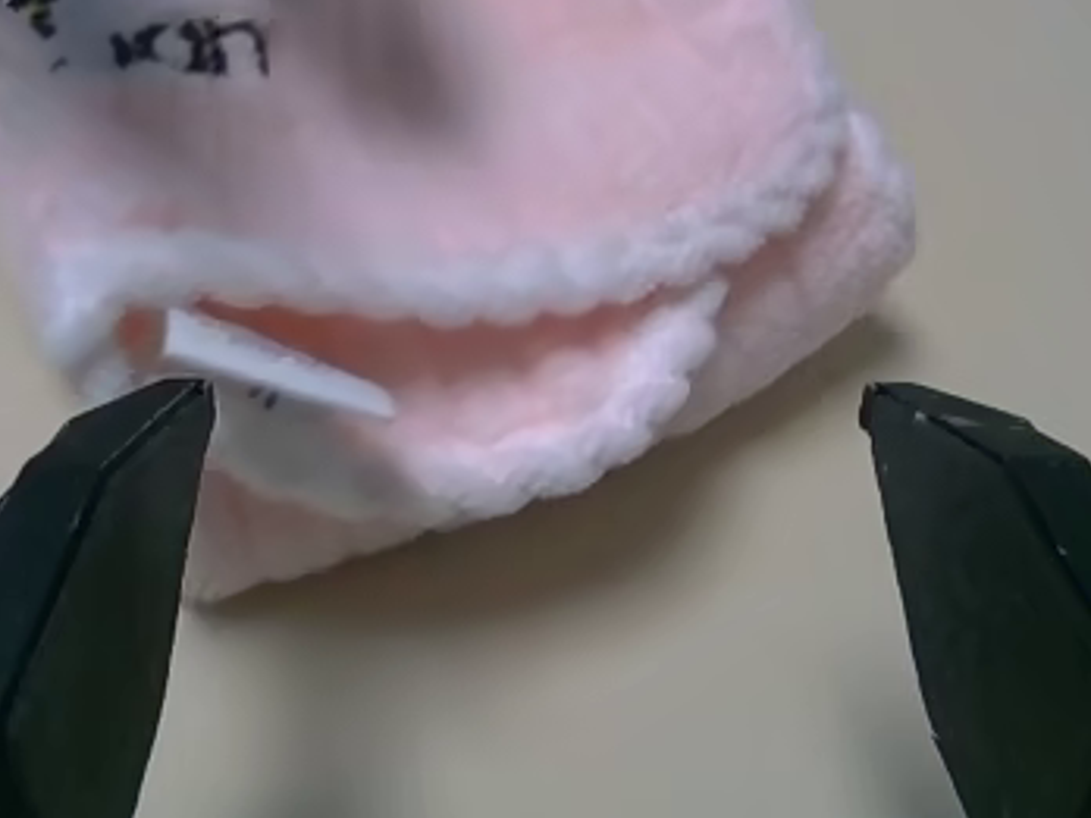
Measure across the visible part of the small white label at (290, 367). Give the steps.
Actual size ≈ 2.9 cm
Edge pixels: (165, 336), (384, 390)
Size in the image = √((384 − 165)² + (390 − 336)²) = 226 px
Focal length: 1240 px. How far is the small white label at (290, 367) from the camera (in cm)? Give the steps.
Depth = focal length × actual size / size in the image = 1240 × 2.9 / 226 = 15.9 cm
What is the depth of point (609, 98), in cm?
19.0
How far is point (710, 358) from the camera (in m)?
0.181
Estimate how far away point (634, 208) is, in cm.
17.9
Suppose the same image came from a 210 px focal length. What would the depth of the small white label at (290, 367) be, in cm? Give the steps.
Depth = focal length × actual size / size in the image = 210 × 2.9 / 226 = 2.7 cm
